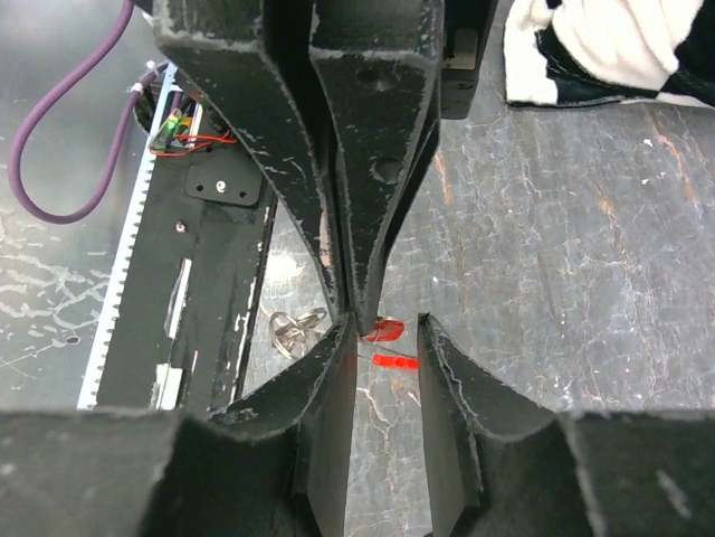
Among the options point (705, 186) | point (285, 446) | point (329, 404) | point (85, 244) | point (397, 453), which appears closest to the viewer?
point (285, 446)

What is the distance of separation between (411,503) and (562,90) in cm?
43.8

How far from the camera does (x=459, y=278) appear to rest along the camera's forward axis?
462 mm

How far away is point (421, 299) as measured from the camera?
456 millimetres

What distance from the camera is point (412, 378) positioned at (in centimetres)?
43.9

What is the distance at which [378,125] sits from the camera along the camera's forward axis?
0.332 feet

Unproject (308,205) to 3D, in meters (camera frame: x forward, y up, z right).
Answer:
(0.133, 0.017, -0.013)

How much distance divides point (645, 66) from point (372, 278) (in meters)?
0.451

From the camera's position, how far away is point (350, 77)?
3.46 inches

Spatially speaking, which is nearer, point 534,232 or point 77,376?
point 77,376

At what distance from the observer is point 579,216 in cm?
48.1

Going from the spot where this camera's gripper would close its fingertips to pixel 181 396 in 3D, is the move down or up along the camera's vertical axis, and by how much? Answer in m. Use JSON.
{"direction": "down", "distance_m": 0.094}

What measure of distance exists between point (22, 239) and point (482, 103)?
460 mm

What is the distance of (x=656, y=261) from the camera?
0.473 m

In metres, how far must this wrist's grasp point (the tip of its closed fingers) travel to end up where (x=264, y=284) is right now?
0.321

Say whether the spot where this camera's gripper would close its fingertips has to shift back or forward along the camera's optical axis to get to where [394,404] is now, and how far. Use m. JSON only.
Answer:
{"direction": "forward", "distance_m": 0.284}

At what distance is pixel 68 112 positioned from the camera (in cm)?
48.3

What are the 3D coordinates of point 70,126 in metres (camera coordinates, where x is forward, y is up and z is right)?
(0.480, 0.135, -0.272)

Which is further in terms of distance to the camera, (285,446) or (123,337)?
(123,337)

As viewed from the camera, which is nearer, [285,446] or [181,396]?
[285,446]

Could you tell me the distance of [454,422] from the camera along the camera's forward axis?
7.1cm

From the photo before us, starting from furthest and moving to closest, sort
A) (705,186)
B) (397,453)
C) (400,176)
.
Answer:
(705,186), (397,453), (400,176)

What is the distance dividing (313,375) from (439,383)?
25mm

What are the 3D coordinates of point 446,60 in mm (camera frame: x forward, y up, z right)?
(126, 55, 24)

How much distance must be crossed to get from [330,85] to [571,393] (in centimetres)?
43.4

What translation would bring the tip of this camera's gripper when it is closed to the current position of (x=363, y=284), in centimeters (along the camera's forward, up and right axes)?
(0.6, 1.2, -0.7)
